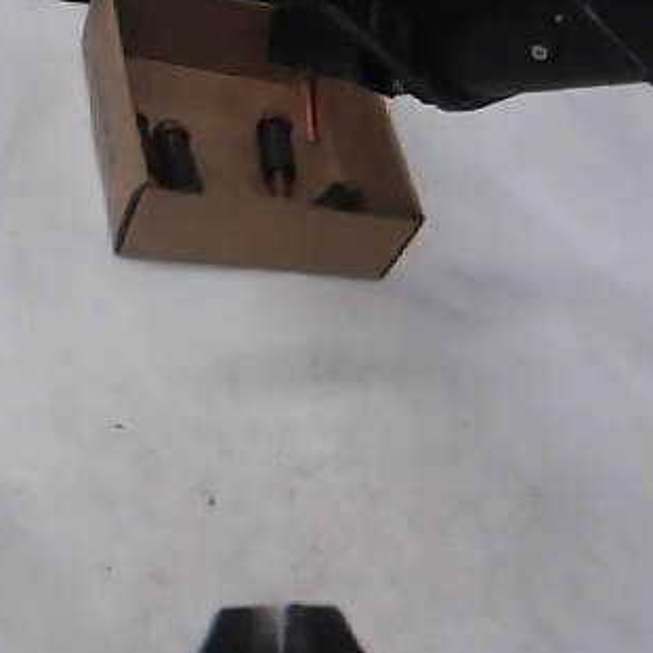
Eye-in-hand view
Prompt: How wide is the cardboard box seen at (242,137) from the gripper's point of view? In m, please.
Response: 0.160 metres

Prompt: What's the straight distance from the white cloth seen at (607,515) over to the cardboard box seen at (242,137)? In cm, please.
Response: 28.4 centimetres

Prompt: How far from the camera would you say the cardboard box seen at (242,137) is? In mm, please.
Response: 586 millimetres

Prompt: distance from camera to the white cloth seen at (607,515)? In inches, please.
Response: 20.7 inches

